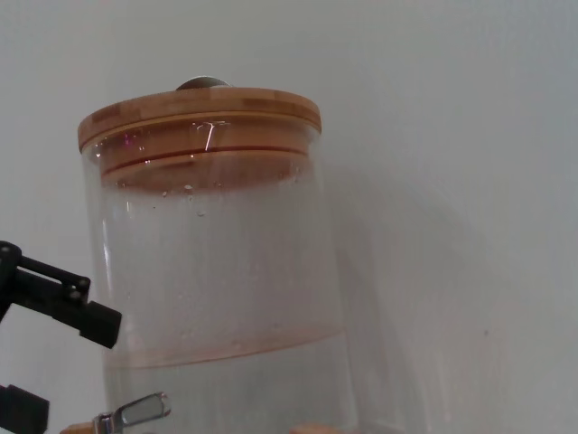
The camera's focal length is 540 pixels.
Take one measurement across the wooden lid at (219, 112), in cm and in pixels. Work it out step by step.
True span ≈ 13.3 cm
Edge pixels: (80, 124), (314, 104)
Apparent span = √((314 - 80)² + (124 - 104)²) = 235 px
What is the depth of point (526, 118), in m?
0.376
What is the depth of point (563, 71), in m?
0.369
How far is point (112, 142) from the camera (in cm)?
29.4
